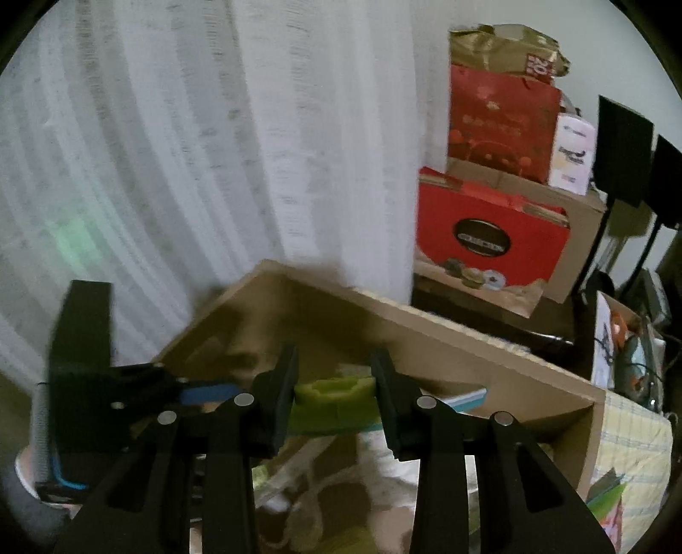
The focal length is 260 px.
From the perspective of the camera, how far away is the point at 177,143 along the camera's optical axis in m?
0.194

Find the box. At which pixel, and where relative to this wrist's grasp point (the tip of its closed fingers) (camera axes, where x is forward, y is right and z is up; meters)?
(427, 337), offset (0.054, 0.068, -0.004)

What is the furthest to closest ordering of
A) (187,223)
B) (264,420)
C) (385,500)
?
(187,223) → (385,500) → (264,420)

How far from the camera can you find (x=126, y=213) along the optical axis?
8.25 inches

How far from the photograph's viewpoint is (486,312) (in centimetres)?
49.8

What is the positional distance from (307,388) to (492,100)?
0.539 metres

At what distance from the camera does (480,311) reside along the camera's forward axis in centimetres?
50.4

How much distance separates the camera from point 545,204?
1.171 feet

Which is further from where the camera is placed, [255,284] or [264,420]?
[255,284]

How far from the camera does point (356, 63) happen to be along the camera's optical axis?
0.211 m

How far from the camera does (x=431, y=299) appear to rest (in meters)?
0.570

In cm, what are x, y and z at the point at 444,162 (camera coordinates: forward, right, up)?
(46.5, 22.7, 24.7)

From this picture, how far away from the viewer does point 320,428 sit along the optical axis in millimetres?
101

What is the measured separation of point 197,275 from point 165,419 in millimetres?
292

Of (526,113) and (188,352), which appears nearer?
(188,352)

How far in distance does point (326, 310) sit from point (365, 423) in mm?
153

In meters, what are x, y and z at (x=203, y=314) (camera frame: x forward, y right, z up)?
(0.239, -0.131, -0.032)

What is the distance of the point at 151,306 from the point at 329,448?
0.978 ft
